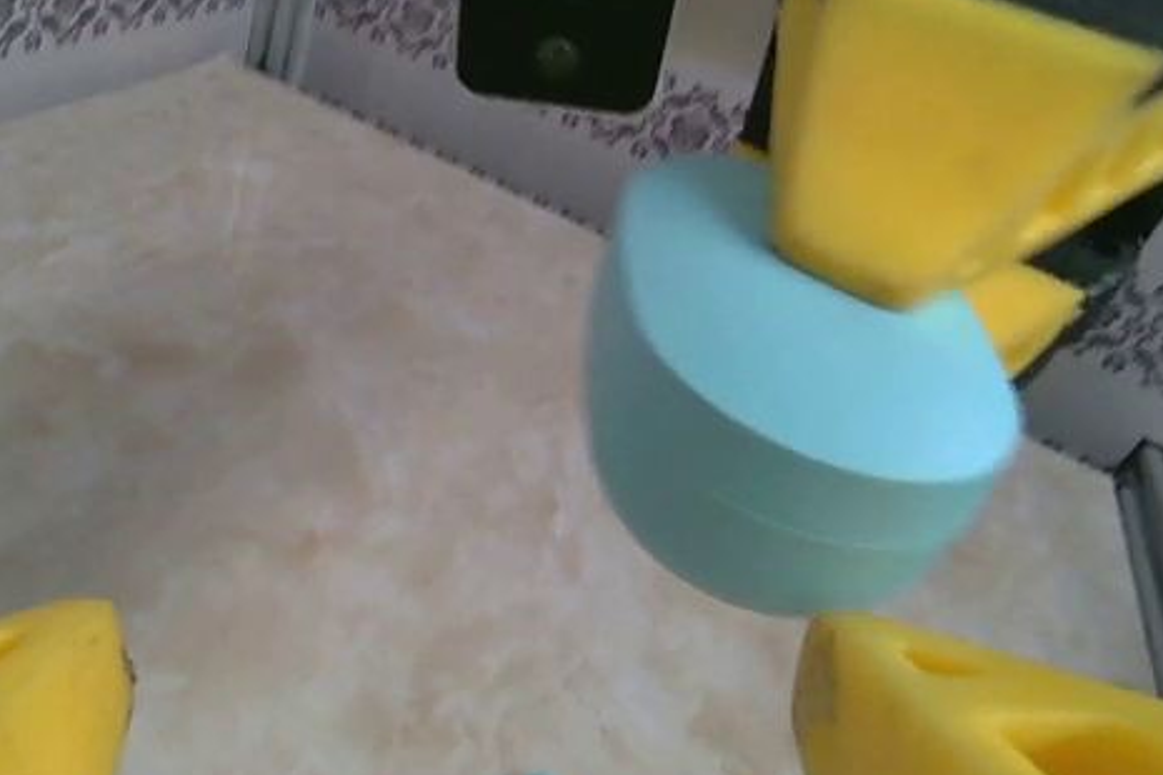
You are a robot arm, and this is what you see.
teleop here, will the light blue charging case fit between the pads at 0.9 in open?
=> Nope
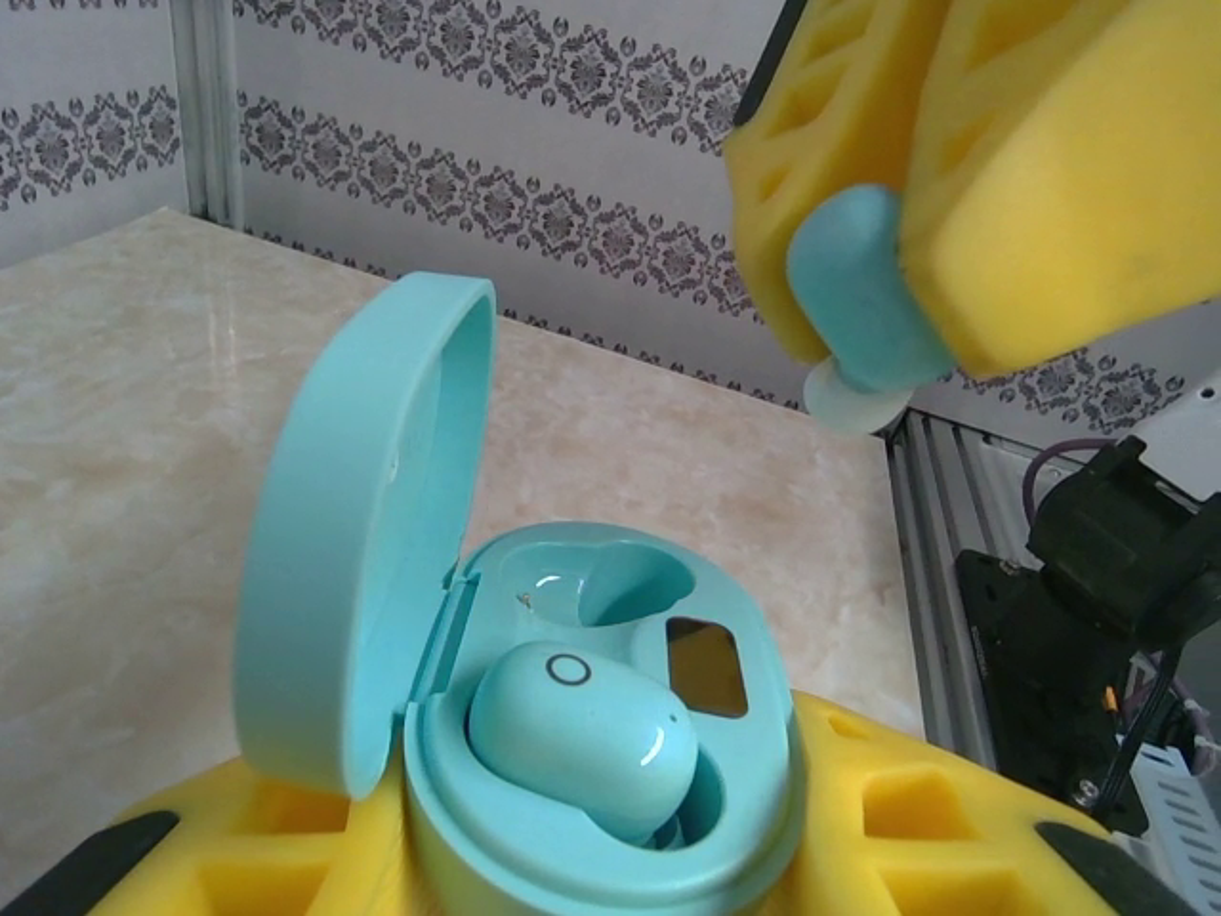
teleop here, will the earbud fit between the pads at 1 in open?
=> Yep
